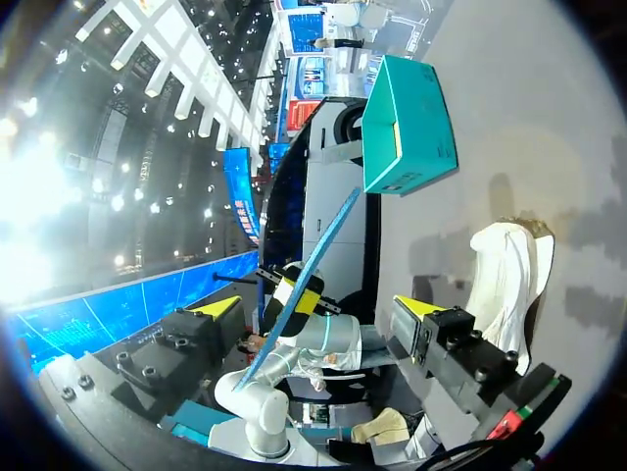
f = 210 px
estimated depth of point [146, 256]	4084 millimeters.
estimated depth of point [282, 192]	2713 millimeters.
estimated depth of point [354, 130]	2652 millimeters.
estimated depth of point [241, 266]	6736 millimeters.
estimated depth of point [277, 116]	6643 millimeters.
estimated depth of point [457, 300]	344 millimeters.
